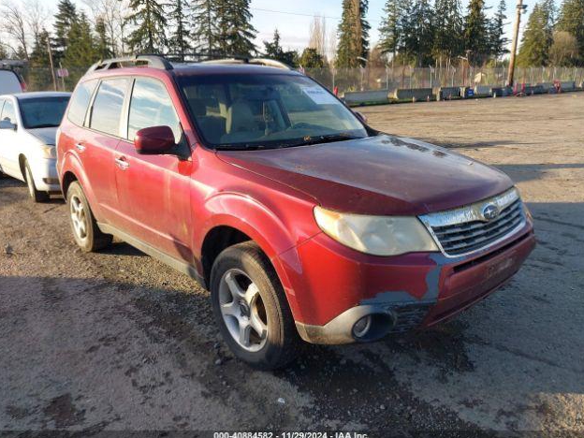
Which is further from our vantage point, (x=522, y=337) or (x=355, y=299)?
(x=522, y=337)

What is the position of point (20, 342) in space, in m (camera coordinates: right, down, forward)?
(-1.95, 0.88, 3.42)

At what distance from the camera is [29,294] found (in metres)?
4.19

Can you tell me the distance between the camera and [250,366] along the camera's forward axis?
2.99 metres

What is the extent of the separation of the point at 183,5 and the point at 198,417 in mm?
59780

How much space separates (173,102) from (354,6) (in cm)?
7779

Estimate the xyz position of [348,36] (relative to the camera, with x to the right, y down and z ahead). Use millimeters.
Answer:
(8825, -28365, 73705)

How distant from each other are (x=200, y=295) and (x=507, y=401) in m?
2.47

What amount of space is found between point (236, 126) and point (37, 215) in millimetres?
4554

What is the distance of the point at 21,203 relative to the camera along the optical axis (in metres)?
7.40

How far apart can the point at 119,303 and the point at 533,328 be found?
128 inches

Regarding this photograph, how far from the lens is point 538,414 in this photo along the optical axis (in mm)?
2551

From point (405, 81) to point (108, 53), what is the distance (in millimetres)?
33965

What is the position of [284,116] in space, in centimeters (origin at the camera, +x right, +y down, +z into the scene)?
(-6, -81, 375)

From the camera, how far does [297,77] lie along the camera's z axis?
4.31 metres

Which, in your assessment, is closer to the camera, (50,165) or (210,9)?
(50,165)

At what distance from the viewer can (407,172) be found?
2.86 metres

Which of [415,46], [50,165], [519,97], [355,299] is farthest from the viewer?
[415,46]

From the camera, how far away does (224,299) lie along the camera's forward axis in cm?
316

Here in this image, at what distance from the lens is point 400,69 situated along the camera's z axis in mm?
43383

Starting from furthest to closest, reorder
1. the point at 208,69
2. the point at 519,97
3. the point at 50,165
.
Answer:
the point at 519,97 → the point at 50,165 → the point at 208,69

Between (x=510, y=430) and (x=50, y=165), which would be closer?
(x=510, y=430)

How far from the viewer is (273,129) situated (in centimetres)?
359
